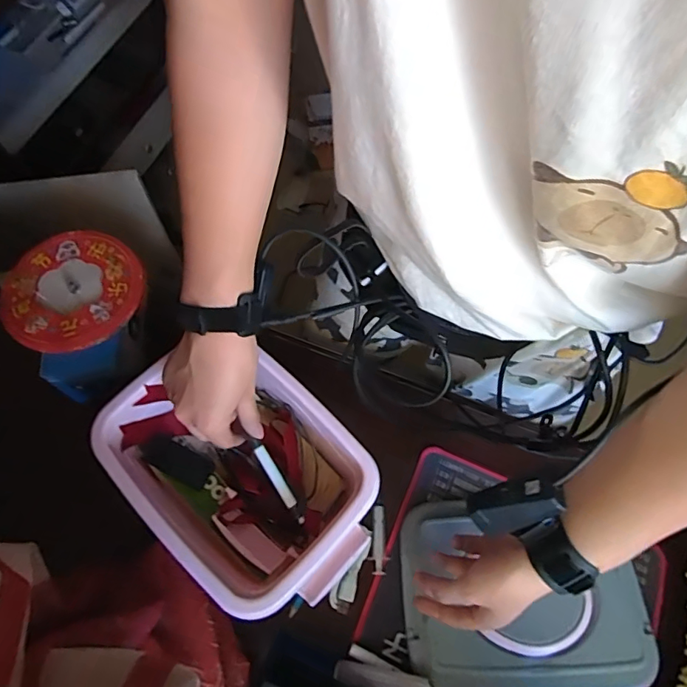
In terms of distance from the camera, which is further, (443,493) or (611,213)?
(443,493)

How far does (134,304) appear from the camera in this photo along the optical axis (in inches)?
21.59

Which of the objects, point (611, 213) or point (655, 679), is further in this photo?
point (655, 679)

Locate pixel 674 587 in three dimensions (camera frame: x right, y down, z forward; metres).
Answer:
(0.354, 0.261, 0.519)

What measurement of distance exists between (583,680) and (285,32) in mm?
632

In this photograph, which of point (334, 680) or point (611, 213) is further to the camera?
point (334, 680)

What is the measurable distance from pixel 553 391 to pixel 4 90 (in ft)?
4.244

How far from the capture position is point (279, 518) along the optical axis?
52.2 cm

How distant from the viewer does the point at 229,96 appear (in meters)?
0.343

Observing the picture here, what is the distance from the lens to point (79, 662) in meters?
0.357

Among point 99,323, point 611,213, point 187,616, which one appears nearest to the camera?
point 611,213

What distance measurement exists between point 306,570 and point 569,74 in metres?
0.397

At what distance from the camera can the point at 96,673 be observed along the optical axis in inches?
13.89

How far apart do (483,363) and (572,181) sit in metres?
0.336

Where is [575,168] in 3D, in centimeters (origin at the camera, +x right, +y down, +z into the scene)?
(10.1, -7.6, 21.1)

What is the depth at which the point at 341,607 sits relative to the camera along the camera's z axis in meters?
0.502

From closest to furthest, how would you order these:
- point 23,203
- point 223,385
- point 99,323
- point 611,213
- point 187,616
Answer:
point 611,213, point 223,385, point 187,616, point 99,323, point 23,203

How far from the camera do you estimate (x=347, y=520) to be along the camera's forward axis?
44.0 cm

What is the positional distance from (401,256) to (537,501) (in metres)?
0.217

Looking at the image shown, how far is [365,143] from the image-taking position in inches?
10.98

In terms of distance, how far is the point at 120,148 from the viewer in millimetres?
1336

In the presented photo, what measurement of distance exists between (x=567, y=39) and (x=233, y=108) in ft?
0.809

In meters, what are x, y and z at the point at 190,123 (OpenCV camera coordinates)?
(-0.110, -0.158, 0.350)
